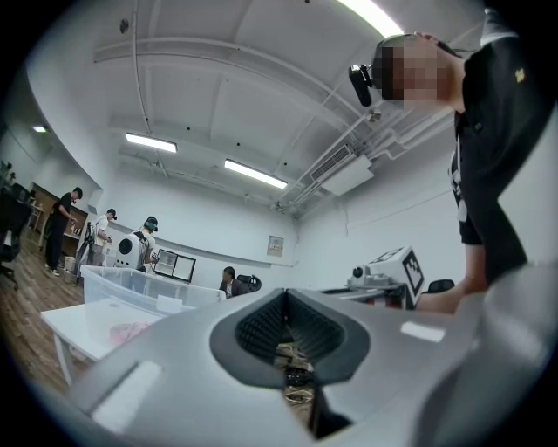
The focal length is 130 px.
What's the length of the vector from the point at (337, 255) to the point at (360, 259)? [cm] 50 cm
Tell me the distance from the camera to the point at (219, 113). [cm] 167 cm
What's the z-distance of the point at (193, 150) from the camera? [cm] 211 cm
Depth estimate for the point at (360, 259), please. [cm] 195 cm
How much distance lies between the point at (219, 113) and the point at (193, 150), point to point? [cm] 90 cm
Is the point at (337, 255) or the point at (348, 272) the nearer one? The point at (348, 272)
